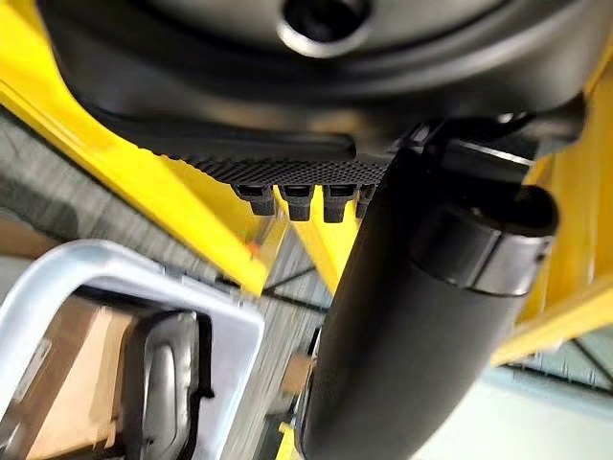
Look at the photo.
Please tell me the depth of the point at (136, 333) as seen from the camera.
around 0.392 meters
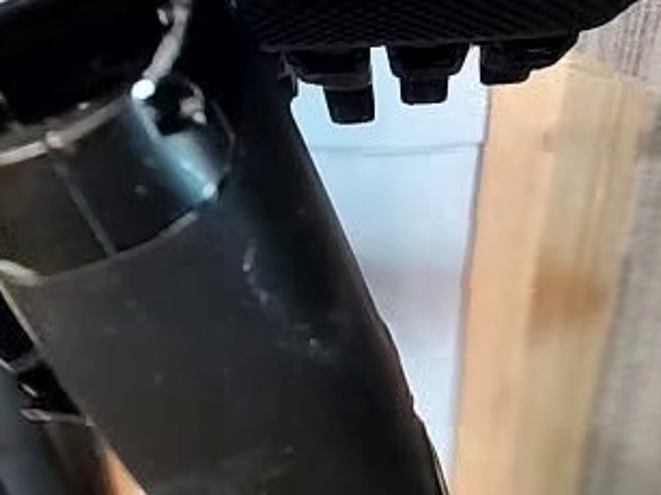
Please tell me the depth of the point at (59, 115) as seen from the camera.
around 0.063 meters
